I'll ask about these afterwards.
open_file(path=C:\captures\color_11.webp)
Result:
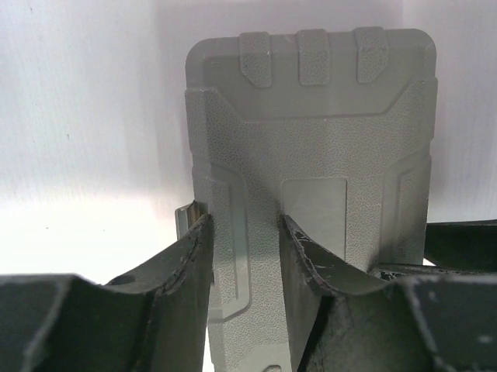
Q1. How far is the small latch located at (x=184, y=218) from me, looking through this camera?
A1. Approximately 5.9 inches.

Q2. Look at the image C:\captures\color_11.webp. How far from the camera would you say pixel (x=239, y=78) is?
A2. Approximately 5.3 inches.

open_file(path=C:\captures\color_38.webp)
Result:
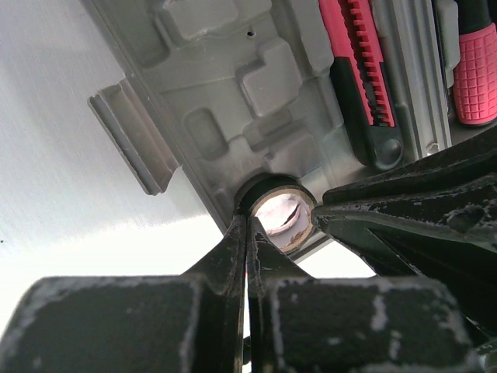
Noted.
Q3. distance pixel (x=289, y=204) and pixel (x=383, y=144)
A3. Approximately 2.4 inches.

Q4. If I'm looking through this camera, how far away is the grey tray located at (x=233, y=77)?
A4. Approximately 5.3 inches.

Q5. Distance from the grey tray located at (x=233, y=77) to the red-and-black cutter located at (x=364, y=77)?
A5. Approximately 2.6 inches.

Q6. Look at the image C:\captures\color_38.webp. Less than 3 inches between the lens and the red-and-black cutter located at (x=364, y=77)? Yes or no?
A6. No.

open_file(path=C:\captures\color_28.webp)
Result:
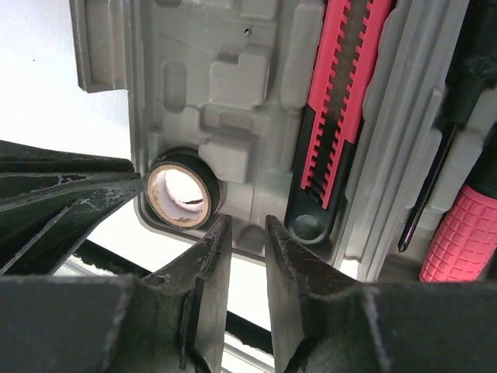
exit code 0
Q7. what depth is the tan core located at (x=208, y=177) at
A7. Approximately 6.3 inches.

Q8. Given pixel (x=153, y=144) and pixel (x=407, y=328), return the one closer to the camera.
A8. Pixel (x=407, y=328).

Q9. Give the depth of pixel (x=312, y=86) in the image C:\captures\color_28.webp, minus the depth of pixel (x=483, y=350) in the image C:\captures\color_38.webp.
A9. 1.4 inches.

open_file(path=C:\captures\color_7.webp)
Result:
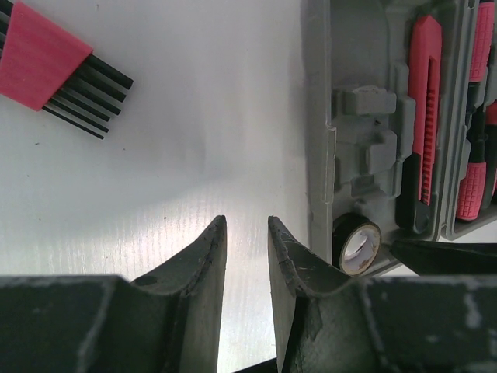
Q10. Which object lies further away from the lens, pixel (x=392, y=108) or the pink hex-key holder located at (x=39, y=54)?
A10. Pixel (x=392, y=108).

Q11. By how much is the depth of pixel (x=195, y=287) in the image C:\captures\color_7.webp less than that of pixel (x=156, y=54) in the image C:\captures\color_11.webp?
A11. 4.2 inches.

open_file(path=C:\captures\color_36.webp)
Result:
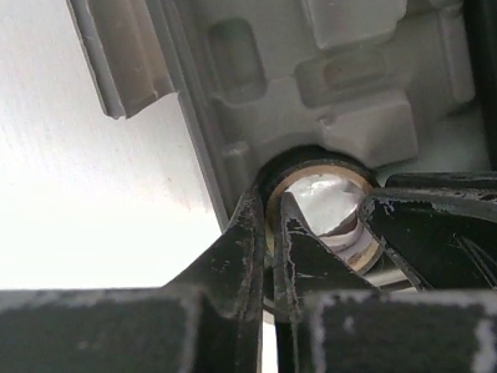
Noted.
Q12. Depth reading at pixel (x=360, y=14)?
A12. Approximately 4.9 inches.

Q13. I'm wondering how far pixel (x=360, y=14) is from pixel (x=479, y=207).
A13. Approximately 2.3 inches.

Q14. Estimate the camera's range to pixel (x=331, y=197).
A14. Approximately 5.4 inches.

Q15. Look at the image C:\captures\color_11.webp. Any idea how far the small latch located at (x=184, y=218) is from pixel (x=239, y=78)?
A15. Approximately 2.8 inches.

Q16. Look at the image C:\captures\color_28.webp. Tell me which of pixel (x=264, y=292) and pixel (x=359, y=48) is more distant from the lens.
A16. Pixel (x=264, y=292).

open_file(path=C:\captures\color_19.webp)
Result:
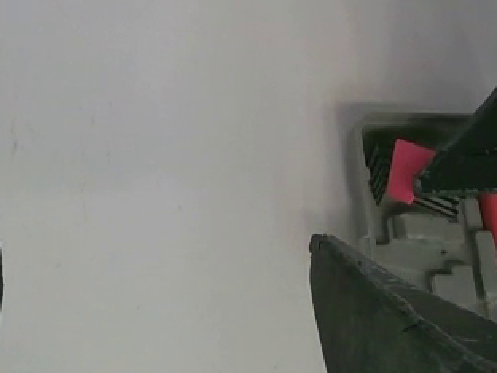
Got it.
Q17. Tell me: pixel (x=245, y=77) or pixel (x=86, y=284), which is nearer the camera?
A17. Pixel (x=86, y=284).

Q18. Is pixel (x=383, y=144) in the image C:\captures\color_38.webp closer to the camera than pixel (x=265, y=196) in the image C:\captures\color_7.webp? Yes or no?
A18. Yes.

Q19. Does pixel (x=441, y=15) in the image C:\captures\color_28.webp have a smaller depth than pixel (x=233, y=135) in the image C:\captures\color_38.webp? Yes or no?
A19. Yes.

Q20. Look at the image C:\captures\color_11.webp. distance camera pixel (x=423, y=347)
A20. Approximately 1.3 inches.

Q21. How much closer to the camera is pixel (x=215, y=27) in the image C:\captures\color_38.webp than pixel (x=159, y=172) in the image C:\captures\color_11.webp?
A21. 2.8 inches.

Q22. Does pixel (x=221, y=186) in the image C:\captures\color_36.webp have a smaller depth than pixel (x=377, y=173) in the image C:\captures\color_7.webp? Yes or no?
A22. Yes.

